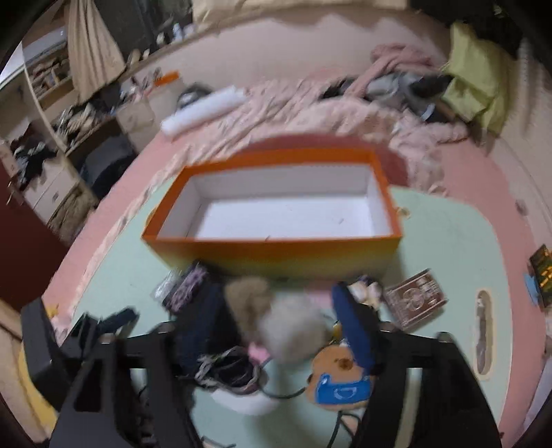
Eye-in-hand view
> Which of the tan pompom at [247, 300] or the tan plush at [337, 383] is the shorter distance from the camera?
The tan plush
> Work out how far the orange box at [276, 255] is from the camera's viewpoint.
~16.4 centimeters
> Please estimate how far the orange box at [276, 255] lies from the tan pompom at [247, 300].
~4.1 centimeters
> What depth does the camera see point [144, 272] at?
~24.3 centimeters
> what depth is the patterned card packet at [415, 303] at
~14.5 centimeters
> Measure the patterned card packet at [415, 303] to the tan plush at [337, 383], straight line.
~9.4 centimeters
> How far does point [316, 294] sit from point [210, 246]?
~10.2 centimeters
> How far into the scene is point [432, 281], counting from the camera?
~15.4 centimeters
